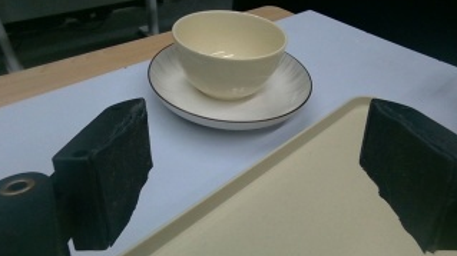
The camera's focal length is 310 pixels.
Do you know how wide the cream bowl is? 0.104 m.
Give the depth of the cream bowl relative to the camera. 0.385 m.
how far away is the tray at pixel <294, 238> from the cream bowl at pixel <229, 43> 0.249 m.
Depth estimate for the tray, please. 0.233 m.
